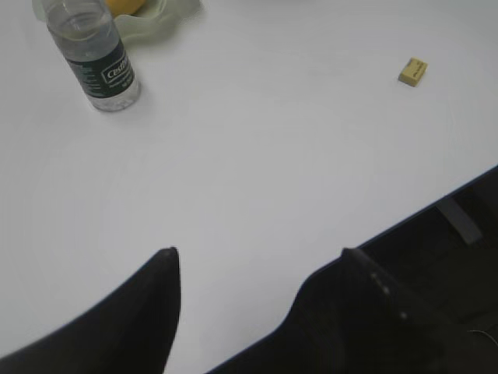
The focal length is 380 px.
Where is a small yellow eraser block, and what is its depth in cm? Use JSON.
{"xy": [414, 70], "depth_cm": 44.1}
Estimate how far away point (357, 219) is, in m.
0.36
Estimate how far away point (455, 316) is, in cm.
98.5
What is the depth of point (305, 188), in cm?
37.6
